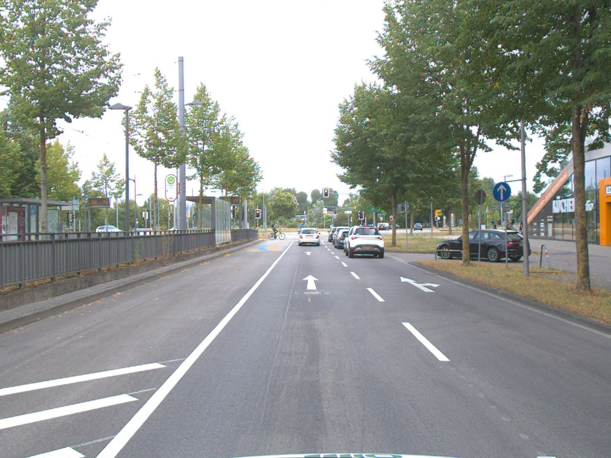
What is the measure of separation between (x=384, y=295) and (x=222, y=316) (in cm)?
478

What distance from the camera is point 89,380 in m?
6.22

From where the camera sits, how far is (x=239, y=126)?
142 ft

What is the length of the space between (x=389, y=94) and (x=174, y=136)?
858 centimetres

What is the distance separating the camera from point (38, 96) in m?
12.7

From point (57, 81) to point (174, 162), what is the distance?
38.0 feet

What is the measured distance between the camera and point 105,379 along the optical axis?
6251 millimetres

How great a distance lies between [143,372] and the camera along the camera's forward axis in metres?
6.57

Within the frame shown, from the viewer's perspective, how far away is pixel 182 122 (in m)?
28.3

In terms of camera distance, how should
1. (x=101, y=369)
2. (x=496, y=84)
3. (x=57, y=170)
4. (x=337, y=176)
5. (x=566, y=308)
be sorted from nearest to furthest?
(x=101, y=369)
(x=566, y=308)
(x=496, y=84)
(x=57, y=170)
(x=337, y=176)

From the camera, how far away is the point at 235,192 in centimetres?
5323

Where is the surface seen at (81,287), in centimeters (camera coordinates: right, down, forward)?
(-488, 123, 1359)

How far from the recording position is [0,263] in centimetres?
1042

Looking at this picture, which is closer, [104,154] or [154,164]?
[154,164]

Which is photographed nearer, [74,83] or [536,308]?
[536,308]

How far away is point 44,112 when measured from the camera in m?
13.5

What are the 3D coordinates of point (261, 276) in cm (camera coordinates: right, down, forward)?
(-139, 144, 1942)

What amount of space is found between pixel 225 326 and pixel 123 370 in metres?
3.06

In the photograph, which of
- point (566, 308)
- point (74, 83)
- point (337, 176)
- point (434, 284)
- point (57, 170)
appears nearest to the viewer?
point (566, 308)

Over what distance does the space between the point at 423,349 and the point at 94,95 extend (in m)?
10.0

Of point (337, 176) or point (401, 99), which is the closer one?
point (401, 99)

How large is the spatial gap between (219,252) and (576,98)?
23.5 meters

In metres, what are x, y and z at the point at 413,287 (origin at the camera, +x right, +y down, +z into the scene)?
(2.89, 1.49, 16.43)
